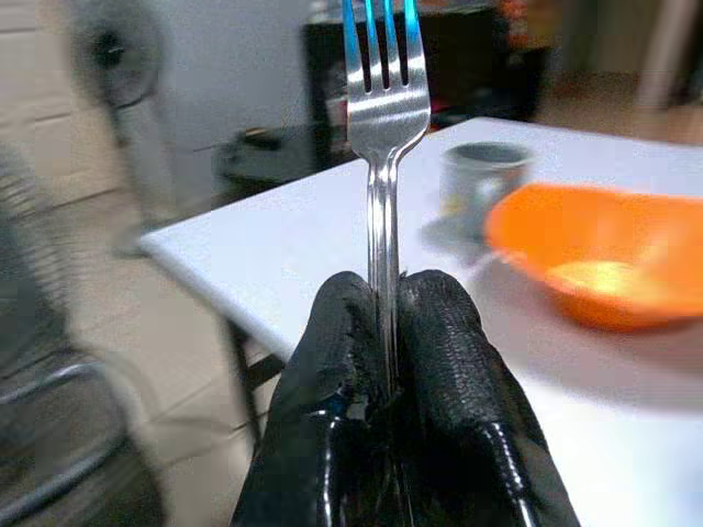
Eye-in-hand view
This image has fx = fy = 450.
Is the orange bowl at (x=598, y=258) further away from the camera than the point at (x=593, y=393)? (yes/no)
yes
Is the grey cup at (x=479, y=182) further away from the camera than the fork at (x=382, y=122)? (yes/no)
yes
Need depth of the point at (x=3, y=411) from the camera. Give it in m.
Around 0.536 meters.
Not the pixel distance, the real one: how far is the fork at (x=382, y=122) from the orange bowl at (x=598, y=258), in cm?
Roughly 32.1 centimeters.
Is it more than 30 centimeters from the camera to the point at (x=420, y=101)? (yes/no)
no
